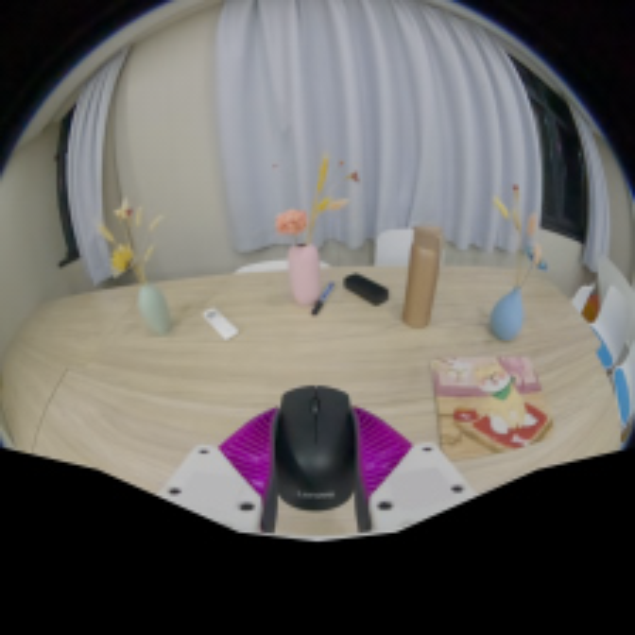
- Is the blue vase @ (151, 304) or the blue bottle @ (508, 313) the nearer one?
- The blue bottle
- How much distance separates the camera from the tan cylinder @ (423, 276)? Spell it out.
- Forty-four centimetres
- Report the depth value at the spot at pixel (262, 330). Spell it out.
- Fifty-three centimetres
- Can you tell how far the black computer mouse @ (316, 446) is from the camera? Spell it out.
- Eleven centimetres
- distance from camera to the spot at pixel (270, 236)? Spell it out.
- One hundred eleven centimetres
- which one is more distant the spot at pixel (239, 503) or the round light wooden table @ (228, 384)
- The round light wooden table @ (228, 384)
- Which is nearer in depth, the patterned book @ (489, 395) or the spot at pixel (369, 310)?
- The patterned book @ (489, 395)
